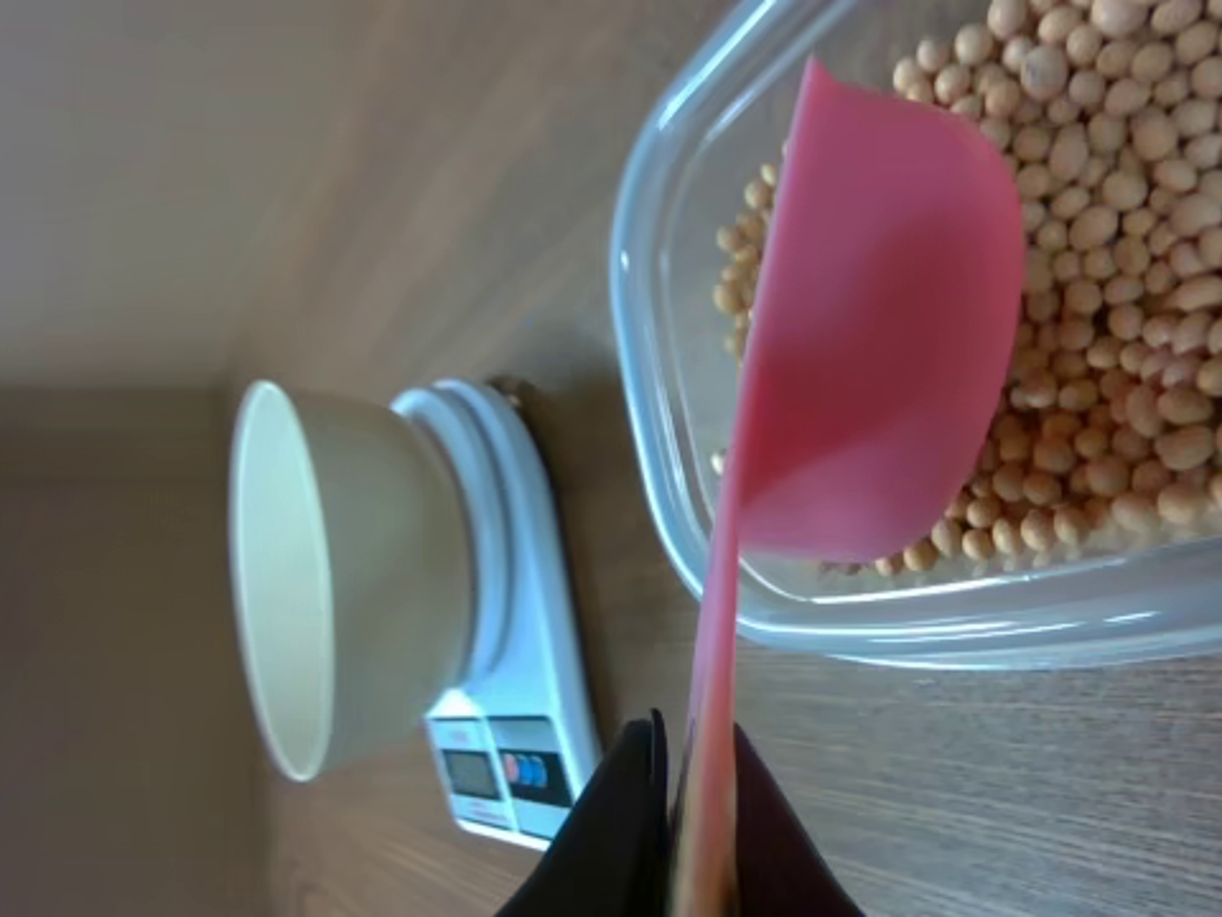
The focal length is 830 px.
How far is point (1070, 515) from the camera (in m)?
0.135
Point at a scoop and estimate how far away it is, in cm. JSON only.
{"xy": [884, 314], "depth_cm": 10.7}
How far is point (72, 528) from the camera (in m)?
0.942
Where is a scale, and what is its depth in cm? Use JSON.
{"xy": [510, 722], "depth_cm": 36.1}
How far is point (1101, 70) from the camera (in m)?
0.132
